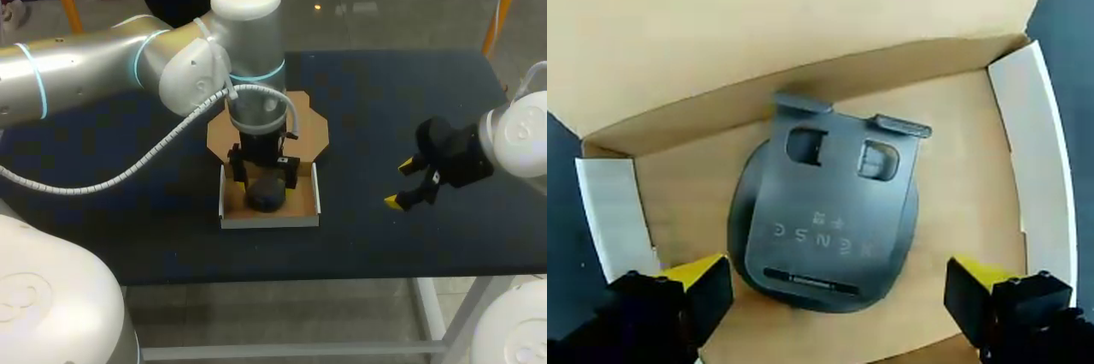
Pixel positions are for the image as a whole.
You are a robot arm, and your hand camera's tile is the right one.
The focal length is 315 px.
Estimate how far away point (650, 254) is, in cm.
12.9
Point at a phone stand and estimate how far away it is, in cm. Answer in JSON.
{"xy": [825, 231], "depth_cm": 11.5}
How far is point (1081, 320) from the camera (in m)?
0.05
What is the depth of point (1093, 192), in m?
0.14
